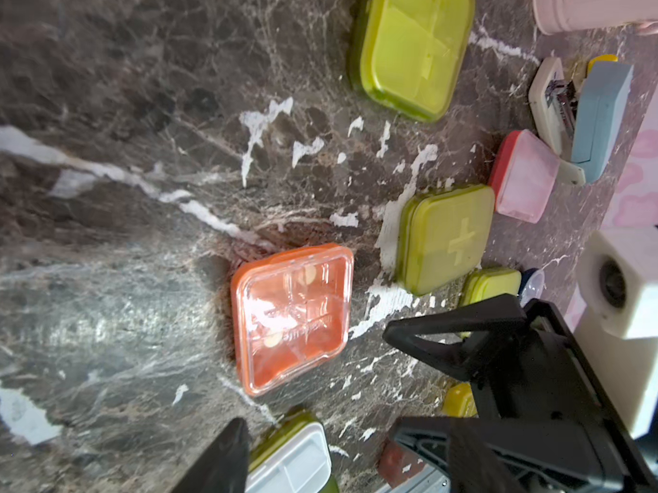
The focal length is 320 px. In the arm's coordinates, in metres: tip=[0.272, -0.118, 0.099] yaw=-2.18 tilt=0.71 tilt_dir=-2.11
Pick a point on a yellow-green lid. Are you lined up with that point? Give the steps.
Yellow-green lid: pixel (413, 23)
Going straight down, the gripper lands at: (238, 314)
Error right in the picture ≈ 0.103 m
Error up in the picture ≈ 0.115 m
Picture right, in the arm's axes = (cos(yaw), sin(yaw)) = (cos(-2.18), sin(-2.18)) = (-0.572, -0.820)
Picture up, in the arm's axes = (-sin(yaw), cos(yaw)) = (0.820, -0.572)
Move = error right × picture right + error up × picture up = 0.103 × (-0.572, -0.820) + 0.115 × (0.820, -0.572) = (0.035, -0.150) m
Goal = tip + move = (0.272, -0.118) + (0.035, -0.150) = (0.307, -0.268) m
Length of the move = √(0.035² + (-0.150)²) = 0.154 m
Lined up (within 0.02 m)? 0.154 ≥ 0.02, so no
